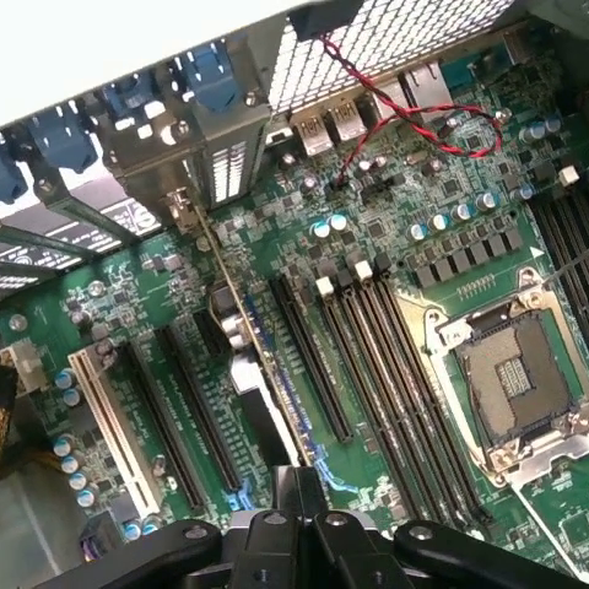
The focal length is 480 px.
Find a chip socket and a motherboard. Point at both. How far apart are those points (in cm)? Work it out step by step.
Chip socket: at (518, 381), depth ≈ 25.5 cm
Motherboard: at (367, 328), depth ≈ 24.9 cm
Offset in the image plane ≈ 8.7 cm
Depth offset = 25.5 − 24.9 = 0.6 cm
Distance = √(offset in the image plane² + depth offset²) = √(8.7² + 0.6²) = 8.7 cm
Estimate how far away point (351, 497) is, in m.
0.250
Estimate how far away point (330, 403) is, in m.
0.241
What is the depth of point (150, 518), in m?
0.242
